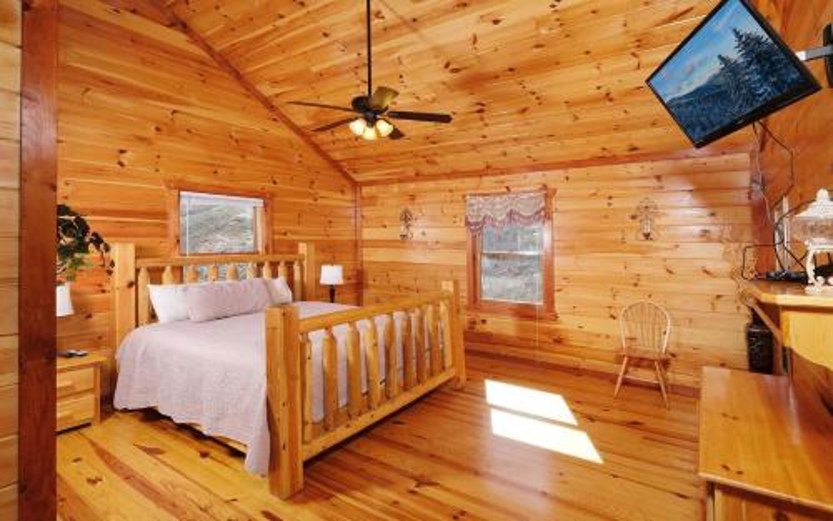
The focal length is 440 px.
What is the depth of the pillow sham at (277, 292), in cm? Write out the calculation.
Endpoints: (265, 278), (292, 302)
Real size ≈ 33.8 cm
Size in pixels = √((292 − 265)² + (302 − 278)²) = 36 px
Distance from the camera = focal length × real size / size in pixels = 440 × 33.8 / 36 = 413.1 cm
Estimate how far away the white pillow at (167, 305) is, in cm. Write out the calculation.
Endpoints: (150, 303), (186, 303)
Real size ≈ 27.7 cm
Size in pixels = 186 − 150 = 36 px
Distance from the camera = focal length × real size / size in pixels = 440 × 27.7 / 36 = 338.6 cm
